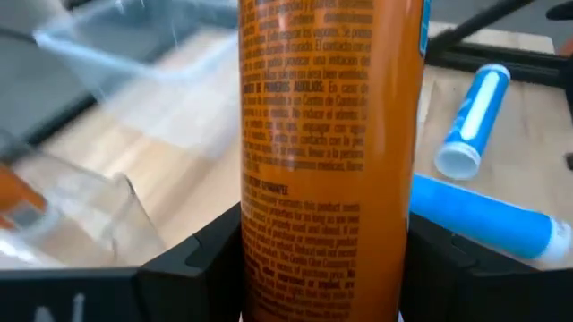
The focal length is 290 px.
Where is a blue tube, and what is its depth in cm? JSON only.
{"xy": [458, 156], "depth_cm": 35.0}
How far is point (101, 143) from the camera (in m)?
0.443
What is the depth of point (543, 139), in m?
0.413
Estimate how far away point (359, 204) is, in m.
0.064
